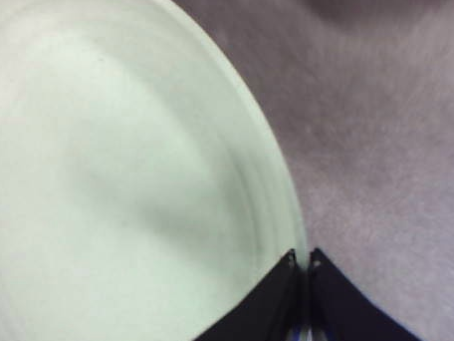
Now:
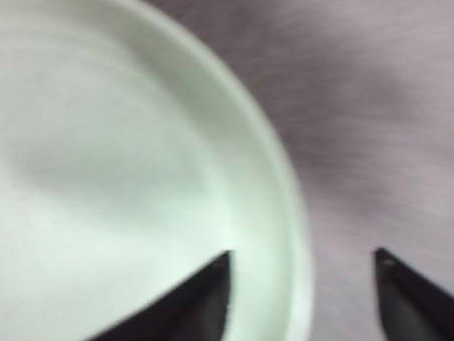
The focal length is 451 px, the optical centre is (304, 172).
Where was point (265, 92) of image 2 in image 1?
[310, 104]
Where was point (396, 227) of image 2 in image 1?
[406, 198]
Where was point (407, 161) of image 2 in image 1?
[412, 148]
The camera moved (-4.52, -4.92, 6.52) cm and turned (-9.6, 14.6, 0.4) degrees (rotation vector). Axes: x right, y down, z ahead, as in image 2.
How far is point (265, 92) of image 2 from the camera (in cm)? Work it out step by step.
In image 1: (310, 104)
Lens distortion: small
With the camera's turn undone = (310, 104) rotated by (9.6, -14.6, -0.4) degrees = (190, 21)
Shift in x = 190 - 265 = -75 px
Pixels from centre = 190 - 304 = -114 px
Depth = (focal length · move right - pixels from centre · move ahead) / shift = (451 · (-4.52) - (-114) · 6.52) / (-75) = (-2038.52 - (-743.28)) / (-75) = -1295.24 / (-75) = 17.3 cm
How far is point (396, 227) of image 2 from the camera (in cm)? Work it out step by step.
In image 1: (406, 198)
Lens distortion: small
With the camera's turn undone = (406, 198) rotated by (9.6, -14.6, -0.4) degrees = (289, 122)
Shift in x = 289 - 396 = -107 px
Pixels from centre = 289 - 304 = -15 px
Depth = (focal length · move right - pixels from centre · move ahead) / shift = (451 · (-4.52) - (-15) · 6.52) / (-107) = (-2038.52 - (-97.8)) / (-107) = -1940.72 / (-107) = 18.1 cm
